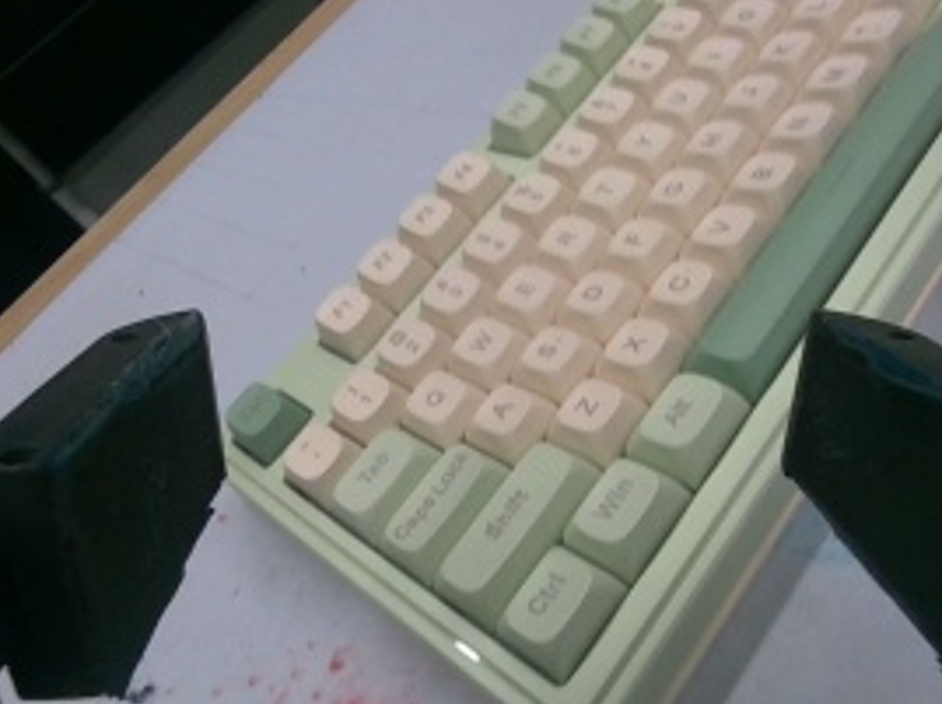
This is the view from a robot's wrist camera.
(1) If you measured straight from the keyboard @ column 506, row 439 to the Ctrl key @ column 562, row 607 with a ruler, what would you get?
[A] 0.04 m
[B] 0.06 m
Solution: [A]
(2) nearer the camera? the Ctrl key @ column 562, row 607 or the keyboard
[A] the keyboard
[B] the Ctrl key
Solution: [B]
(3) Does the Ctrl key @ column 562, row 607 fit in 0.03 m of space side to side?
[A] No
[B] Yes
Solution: [B]
